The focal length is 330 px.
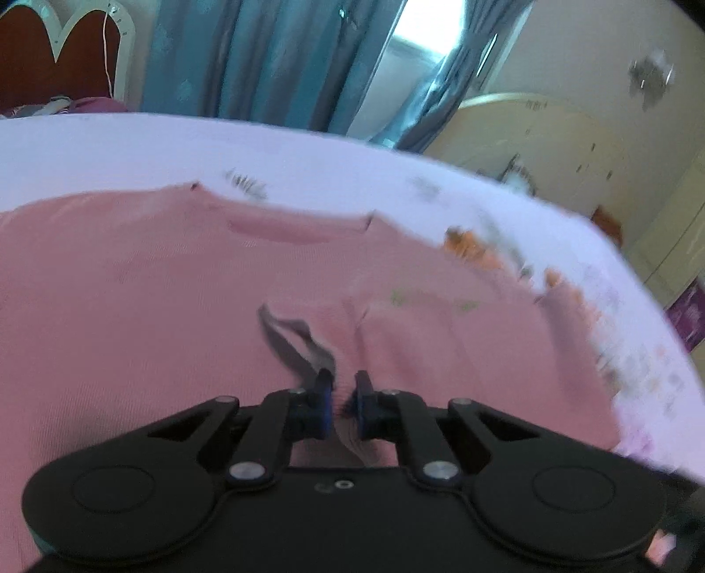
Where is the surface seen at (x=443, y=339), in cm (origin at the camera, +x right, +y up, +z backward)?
(6.4, -2.7, -20.8)

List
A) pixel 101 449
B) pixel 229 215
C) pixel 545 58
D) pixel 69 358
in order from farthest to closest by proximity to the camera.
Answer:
1. pixel 545 58
2. pixel 229 215
3. pixel 69 358
4. pixel 101 449

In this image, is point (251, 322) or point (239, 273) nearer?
point (251, 322)

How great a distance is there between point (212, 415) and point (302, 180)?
273 mm

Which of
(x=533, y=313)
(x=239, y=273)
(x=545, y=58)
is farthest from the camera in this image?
(x=545, y=58)

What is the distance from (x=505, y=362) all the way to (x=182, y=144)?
1.228 ft

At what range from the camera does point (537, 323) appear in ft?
0.86

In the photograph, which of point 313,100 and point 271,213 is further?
point 313,100

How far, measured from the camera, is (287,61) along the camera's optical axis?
3.047ft

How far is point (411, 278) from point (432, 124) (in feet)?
3.68

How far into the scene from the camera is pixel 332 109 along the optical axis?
106.5 cm

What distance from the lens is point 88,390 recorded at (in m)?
0.11

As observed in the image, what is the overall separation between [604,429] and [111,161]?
0.51m

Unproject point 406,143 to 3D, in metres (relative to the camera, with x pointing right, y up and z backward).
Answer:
(0.237, 0.596, -1.159)

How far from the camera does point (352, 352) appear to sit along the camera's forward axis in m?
0.17

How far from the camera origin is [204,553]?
0.123 ft

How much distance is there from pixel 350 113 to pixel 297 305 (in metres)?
1.10

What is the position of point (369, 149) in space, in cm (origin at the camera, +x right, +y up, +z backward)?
(3.3, 20.3, -41.9)

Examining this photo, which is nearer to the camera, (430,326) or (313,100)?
(430,326)

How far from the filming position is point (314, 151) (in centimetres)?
36.6

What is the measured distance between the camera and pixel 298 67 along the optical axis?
0.95 m

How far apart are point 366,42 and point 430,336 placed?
3.655 ft

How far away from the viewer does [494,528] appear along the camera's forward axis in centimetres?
4.2
